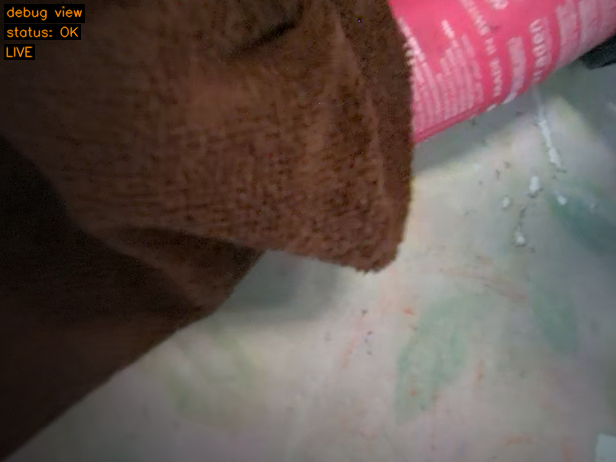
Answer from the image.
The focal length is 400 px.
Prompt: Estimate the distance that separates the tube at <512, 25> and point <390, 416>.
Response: 9.4 centimeters

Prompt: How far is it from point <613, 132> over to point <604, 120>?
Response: 0.5 centimeters

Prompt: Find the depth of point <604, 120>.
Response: 14.3 centimeters

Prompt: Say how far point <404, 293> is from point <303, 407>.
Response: 3.8 centimeters

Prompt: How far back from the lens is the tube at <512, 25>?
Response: 10.2 centimeters

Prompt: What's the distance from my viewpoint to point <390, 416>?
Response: 10.5 centimeters

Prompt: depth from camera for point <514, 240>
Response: 12.4 centimeters

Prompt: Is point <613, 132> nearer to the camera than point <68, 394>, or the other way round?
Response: Point <68, 394>

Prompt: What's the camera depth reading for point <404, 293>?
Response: 11.0 centimeters

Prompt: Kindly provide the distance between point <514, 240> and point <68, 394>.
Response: 12.2 centimeters

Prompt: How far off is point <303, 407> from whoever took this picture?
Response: 9.7 centimeters

